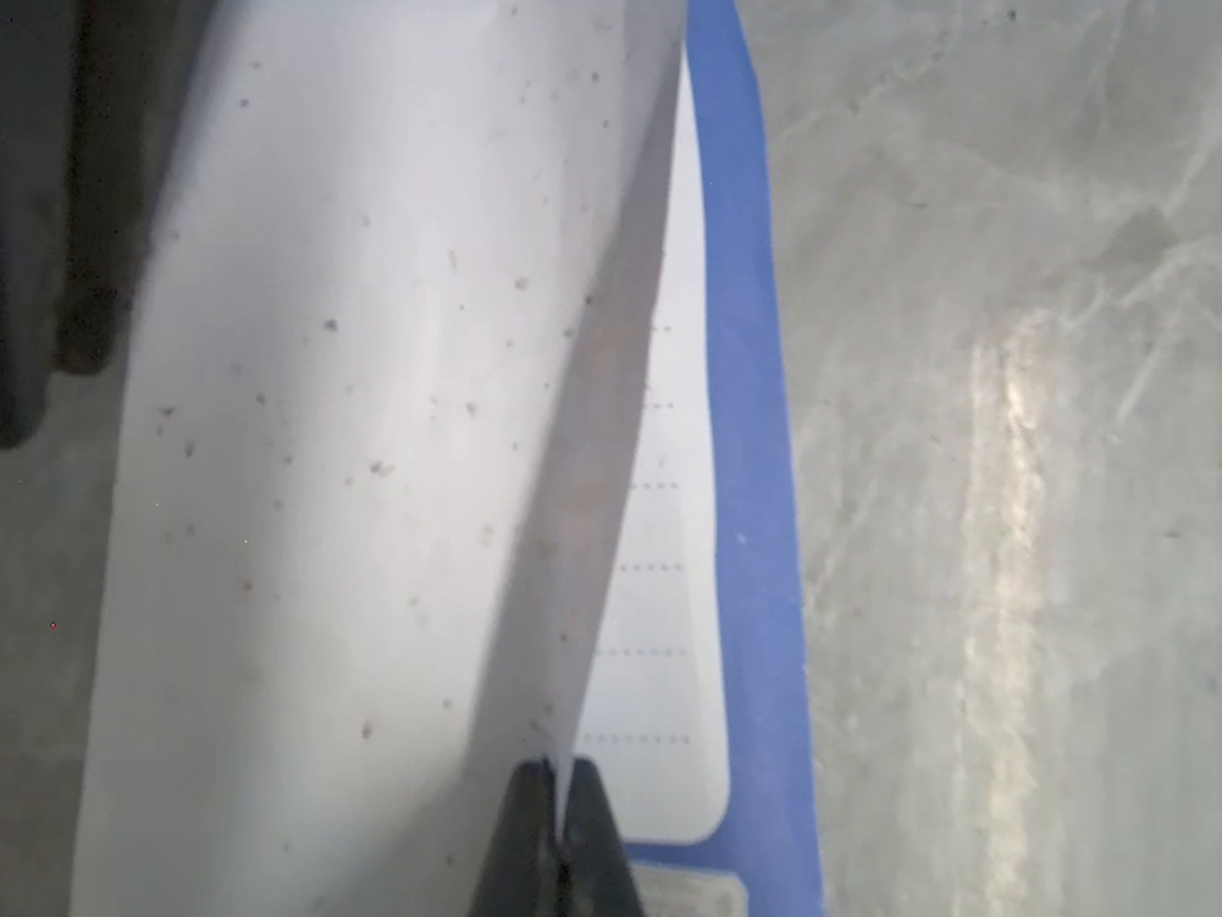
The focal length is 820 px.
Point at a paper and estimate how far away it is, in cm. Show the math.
Location: (386, 410)
Opposite edges: (121, 446), (688, 506)
Size in the image = √((688 − 121)² + (506 − 446)²) = 570 px
Actual size ≈ 7.5 cm
Distance = focal length × actual size ÷ size in the image = 820 × 7.5 ÷ 570 = 10.8 cm
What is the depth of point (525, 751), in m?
0.099
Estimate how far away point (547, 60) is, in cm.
11.7
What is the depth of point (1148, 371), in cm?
10.5
